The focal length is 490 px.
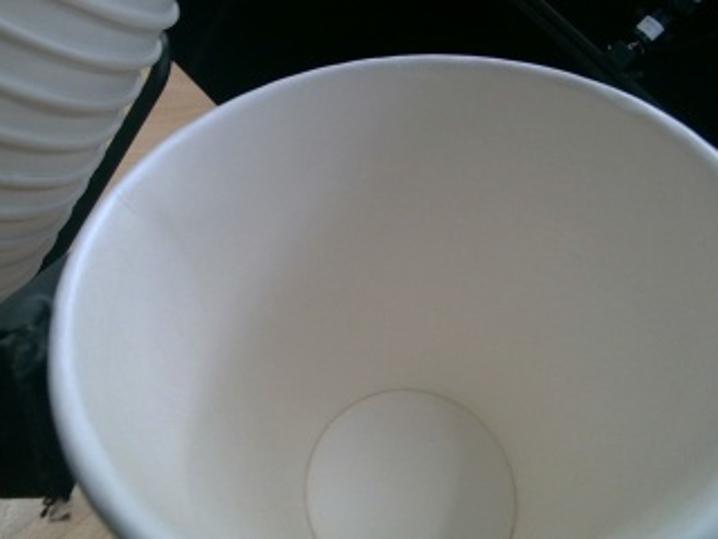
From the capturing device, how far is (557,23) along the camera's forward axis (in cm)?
93.2

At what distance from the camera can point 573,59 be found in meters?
0.921

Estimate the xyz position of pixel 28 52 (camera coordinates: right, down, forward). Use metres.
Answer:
(-0.082, -0.054, 0.115)

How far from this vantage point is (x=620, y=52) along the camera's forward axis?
3.041 ft

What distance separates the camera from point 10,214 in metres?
0.146

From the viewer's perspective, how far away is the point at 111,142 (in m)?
0.178

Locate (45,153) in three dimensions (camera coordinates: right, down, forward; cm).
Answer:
(-9.3, -3.4, 13.9)

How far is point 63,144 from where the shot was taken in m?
0.141

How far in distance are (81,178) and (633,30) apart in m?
1.054

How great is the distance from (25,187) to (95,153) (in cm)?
2.7

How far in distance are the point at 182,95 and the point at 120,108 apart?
1.232ft

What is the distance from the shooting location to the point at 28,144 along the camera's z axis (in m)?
0.132

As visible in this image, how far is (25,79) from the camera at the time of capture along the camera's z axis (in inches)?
4.70

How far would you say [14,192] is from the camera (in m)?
0.142

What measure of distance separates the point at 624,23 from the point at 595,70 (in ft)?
0.365

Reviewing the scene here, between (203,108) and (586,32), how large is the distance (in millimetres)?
796

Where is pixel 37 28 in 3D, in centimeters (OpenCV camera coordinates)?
(-7.8, -5.9, 11.3)
